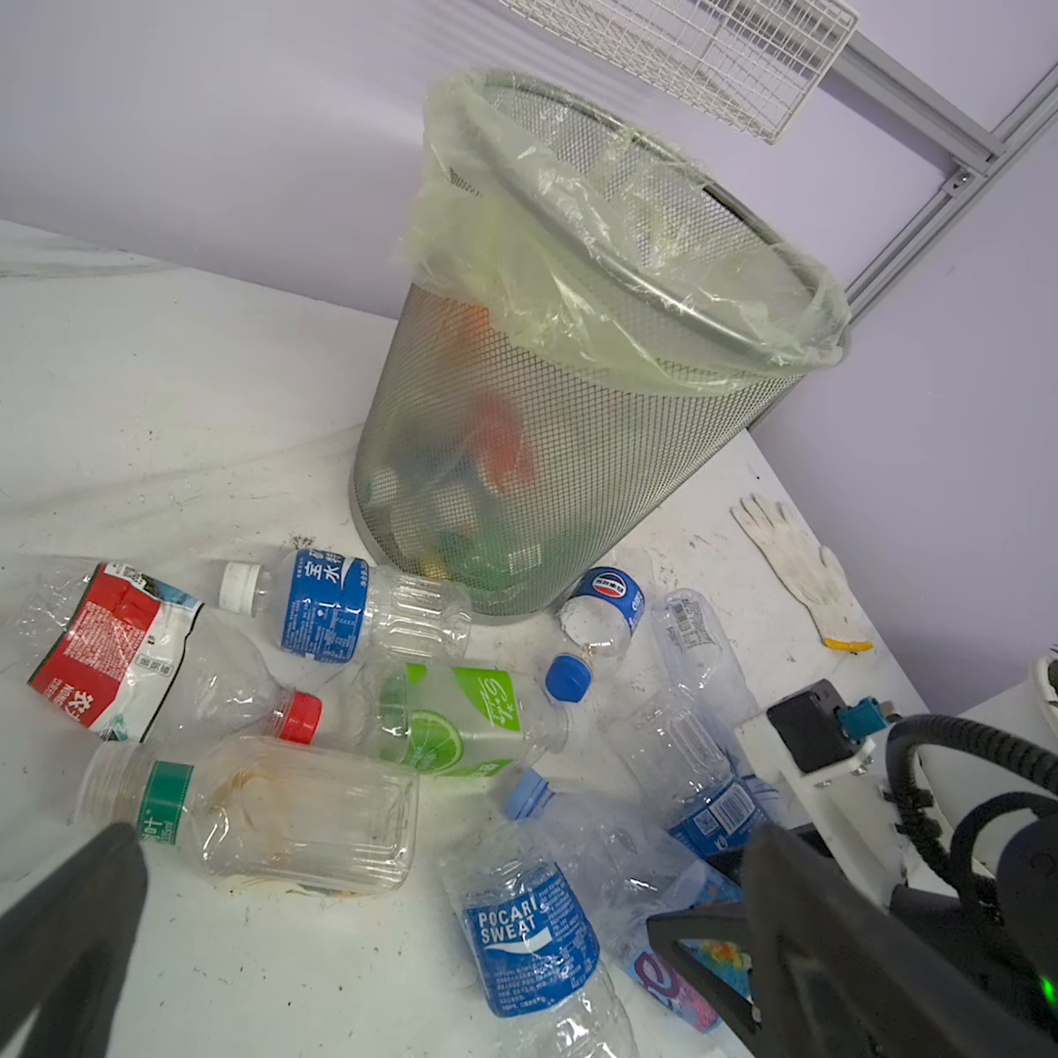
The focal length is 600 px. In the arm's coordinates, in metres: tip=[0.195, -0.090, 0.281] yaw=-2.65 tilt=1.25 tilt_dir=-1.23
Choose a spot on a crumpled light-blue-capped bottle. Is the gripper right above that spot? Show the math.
Crumpled light-blue-capped bottle: pixel (609, 860)
Going straight down, the gripper lands at: (212, 1034)
Offset right in the image ≈ 0.236 m
Offset up in the image ≈ 0.089 m
Image right, in the arm's axes = (cos(yaw), sin(yaw)) = (cos(-2.65), sin(-2.65)) = (-0.882, -0.472)
Image up, in the arm's axes = (-sin(yaw), cos(yaw)) = (0.472, -0.882)
Move = offset right × image right + offset up × image up = 0.236 × (-0.882, -0.472) + 0.089 × (0.472, -0.882) = (-0.166, -0.190) m
Target = tip + move = (0.195, -0.090) + (-0.166, -0.190) = (0.029, -0.280) m
Length of the move = √((-0.166)² + (-0.190)²) = 0.252 m
Lined up (within 0.02 m)? 0.252 ≥ 0.02, so no
